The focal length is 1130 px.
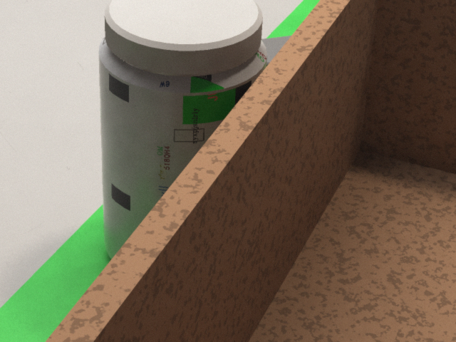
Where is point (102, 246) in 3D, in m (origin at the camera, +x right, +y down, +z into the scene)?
(-0.061, 0.037, 0.555)

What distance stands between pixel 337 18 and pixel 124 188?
4.80 inches

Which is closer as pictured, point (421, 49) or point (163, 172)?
point (163, 172)

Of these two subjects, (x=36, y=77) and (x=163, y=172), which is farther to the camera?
(x=36, y=77)

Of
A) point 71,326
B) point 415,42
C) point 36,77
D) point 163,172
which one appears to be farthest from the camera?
point 36,77

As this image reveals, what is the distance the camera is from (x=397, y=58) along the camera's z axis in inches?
23.31

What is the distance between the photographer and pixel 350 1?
522 mm

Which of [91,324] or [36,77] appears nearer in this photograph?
[91,324]

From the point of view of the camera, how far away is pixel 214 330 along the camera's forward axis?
443mm

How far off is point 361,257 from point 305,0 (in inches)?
11.50

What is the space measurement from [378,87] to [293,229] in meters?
0.118

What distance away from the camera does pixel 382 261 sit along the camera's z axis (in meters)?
0.549

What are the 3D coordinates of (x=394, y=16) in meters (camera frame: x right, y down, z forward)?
(0.085, -0.080, 0.580)

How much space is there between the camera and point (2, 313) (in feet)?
1.680

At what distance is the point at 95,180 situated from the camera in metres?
0.605

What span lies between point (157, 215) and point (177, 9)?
136 millimetres

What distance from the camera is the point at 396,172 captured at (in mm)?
614

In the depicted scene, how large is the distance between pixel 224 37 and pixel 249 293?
0.108m

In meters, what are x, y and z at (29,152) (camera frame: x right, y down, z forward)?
(-0.110, -0.010, 0.625)

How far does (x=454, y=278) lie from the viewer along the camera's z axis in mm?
540

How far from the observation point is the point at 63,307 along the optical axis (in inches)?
20.35

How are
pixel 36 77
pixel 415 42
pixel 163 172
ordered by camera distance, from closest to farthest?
1. pixel 163 172
2. pixel 415 42
3. pixel 36 77

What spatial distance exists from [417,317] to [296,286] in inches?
2.26
